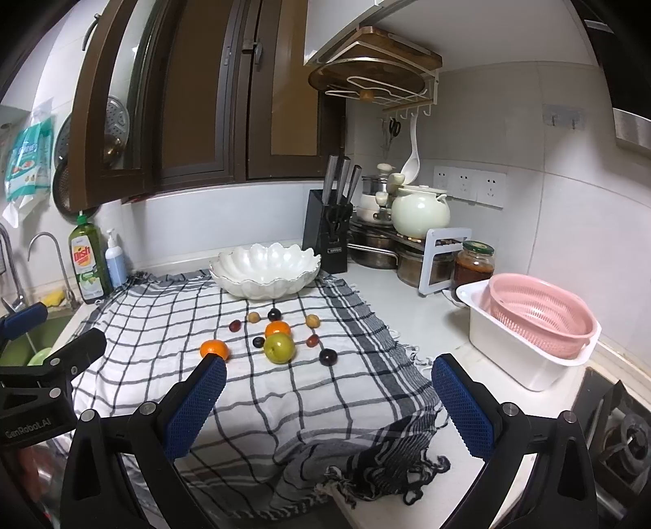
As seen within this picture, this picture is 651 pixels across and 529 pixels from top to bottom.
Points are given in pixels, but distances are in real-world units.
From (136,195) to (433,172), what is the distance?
93.2 centimetres

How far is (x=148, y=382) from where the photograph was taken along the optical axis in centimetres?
29.3

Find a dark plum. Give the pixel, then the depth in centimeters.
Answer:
(327, 357), 36.9 centimeters

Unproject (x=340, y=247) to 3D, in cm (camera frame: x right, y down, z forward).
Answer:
(3.1, -9.2, 70.4)

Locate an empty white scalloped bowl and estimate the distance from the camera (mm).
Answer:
(265, 270), 702 mm

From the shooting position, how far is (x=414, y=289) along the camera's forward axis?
0.64 m

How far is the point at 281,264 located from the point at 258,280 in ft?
0.30

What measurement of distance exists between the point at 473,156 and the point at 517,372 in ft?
1.84

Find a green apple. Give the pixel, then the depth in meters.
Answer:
(279, 347), 0.358 meters

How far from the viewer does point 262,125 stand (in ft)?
2.27

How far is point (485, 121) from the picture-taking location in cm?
48.0

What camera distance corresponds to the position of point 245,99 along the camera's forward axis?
62.9cm

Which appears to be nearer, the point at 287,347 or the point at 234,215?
the point at 287,347

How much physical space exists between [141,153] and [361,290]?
2.386ft

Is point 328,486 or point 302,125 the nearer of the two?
point 328,486

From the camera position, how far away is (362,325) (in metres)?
0.48

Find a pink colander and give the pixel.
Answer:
(536, 321)

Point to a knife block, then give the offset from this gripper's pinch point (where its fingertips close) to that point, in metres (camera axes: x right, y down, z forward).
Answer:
(329, 240), offset (0.000, -0.145, 0.555)

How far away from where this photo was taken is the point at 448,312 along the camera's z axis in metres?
0.53

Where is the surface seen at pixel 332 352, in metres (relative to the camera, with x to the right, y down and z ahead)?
(0.005, 0.110, 0.375)

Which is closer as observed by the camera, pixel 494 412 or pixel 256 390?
pixel 494 412

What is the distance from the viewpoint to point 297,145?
2.582 feet

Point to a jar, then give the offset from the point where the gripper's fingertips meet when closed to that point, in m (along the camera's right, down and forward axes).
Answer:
[474, 265], offset (0.334, -0.072, 0.383)
